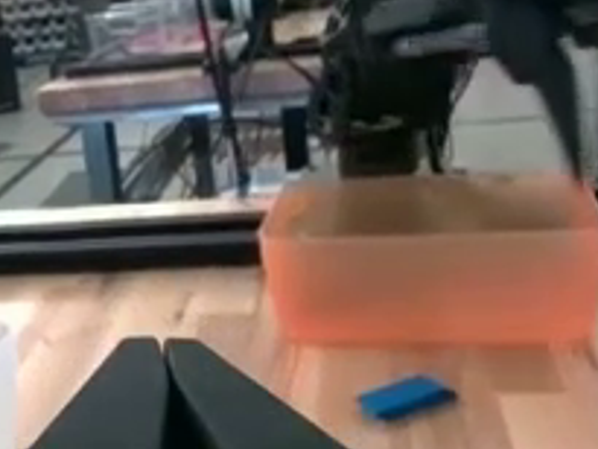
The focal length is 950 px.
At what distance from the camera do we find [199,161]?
242.9 centimetres

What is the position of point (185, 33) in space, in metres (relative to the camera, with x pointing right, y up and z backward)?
(-0.246, 0.411, -2.029)

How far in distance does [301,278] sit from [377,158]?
16.6 centimetres

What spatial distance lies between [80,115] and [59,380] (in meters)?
1.274

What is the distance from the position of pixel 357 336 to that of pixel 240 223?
229 millimetres

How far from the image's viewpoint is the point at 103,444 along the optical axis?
0.075m

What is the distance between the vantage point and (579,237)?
1.760 feet

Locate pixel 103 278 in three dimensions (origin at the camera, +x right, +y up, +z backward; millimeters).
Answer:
(-147, -41, -704)

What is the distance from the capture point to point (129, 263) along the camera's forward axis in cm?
72.2

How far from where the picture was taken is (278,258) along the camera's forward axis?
0.556 meters

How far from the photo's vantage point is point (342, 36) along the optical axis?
2.198 feet

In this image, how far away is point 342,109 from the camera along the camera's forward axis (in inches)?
27.17

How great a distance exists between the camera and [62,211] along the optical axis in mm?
834

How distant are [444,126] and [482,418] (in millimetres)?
273

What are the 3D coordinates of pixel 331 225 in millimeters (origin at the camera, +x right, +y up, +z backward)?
(18, -1, -643)

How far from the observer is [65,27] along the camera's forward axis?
502.5 centimetres

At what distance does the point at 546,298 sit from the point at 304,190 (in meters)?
0.172

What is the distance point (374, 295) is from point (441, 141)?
0.624 feet
